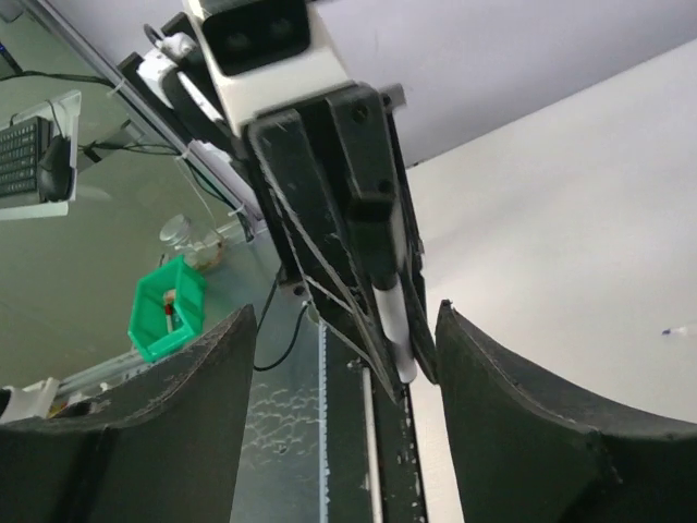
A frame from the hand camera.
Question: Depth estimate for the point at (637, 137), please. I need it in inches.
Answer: The point at (637, 137) sits about 26.0 in away.

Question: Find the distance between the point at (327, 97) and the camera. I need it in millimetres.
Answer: Around 190 mm.

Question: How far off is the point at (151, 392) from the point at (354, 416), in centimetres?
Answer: Roughly 56.7 cm.

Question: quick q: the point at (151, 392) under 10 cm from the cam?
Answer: yes

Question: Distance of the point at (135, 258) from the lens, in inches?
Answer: Depth: 52.1 in.

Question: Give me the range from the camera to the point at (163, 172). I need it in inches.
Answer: The depth is 40.7 in.

